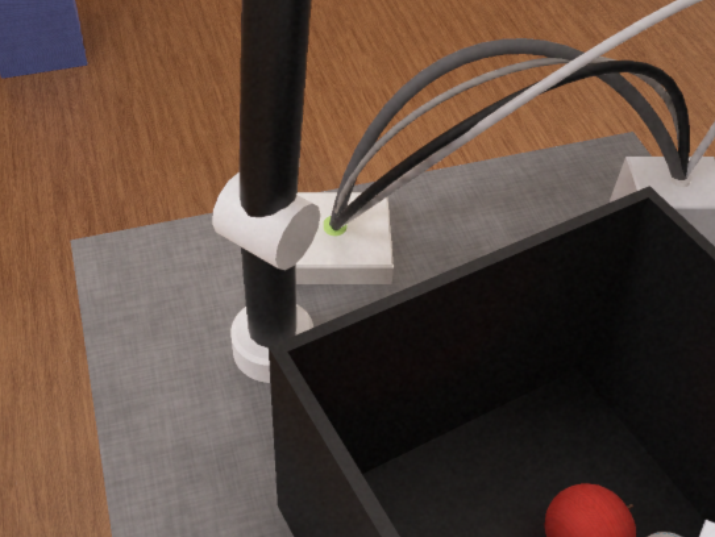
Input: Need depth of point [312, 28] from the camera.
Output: 269.9 cm
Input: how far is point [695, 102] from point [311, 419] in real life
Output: 233.2 cm
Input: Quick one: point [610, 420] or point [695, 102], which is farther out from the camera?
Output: point [695, 102]
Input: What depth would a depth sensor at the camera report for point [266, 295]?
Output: 70.2 cm
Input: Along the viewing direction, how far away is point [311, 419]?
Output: 50.4 cm
